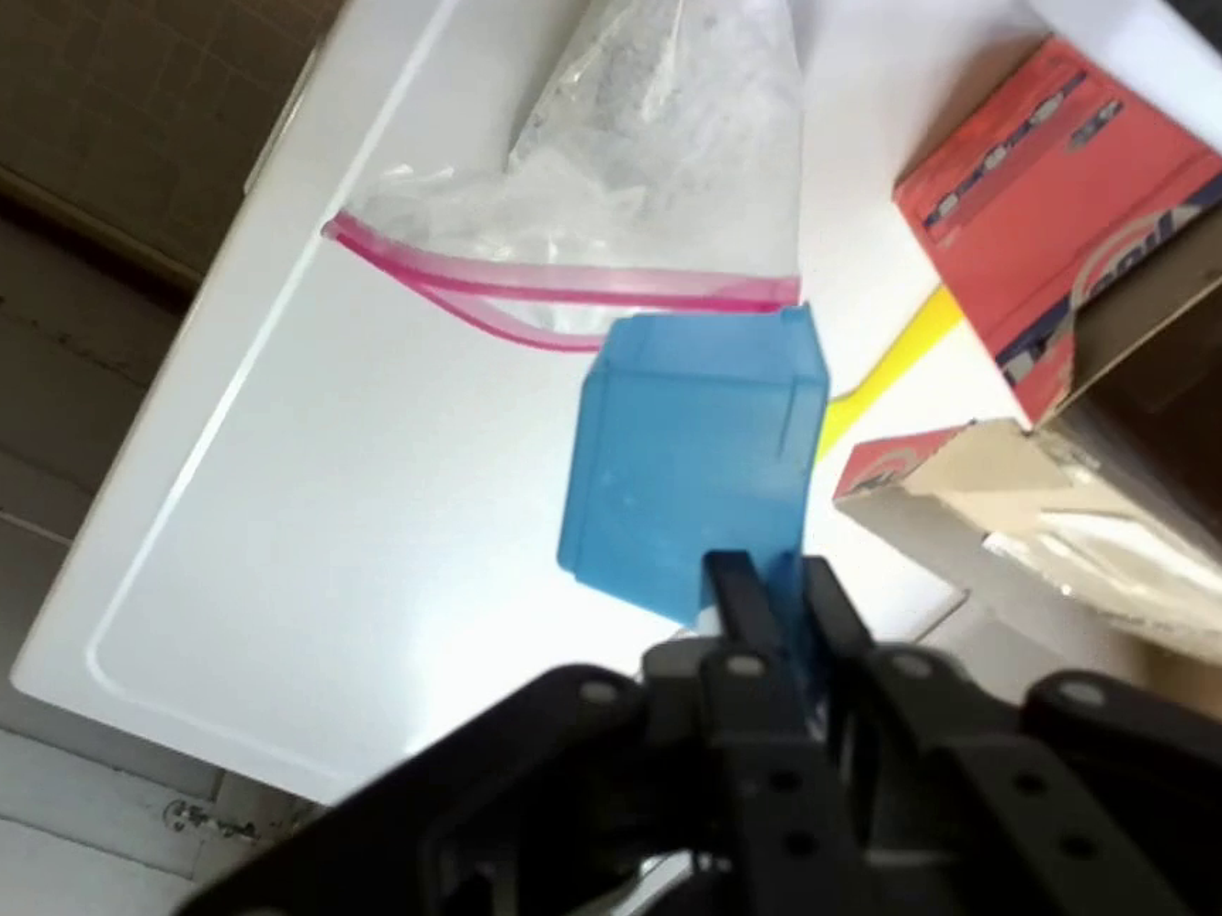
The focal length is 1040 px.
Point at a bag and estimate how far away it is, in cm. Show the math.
Position in the image: (630, 217)
Endpoints: (384, 175), (799, 175)
Size in the image = 799 - 384 = 415 px
Physical size: about 20.6 cm
Distance = focal length * physical size / size in the image = 1040 * 20.6 / 415 = 51.6 cm
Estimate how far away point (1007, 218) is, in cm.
42.9
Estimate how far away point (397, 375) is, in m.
0.584
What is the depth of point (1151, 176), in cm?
37.1
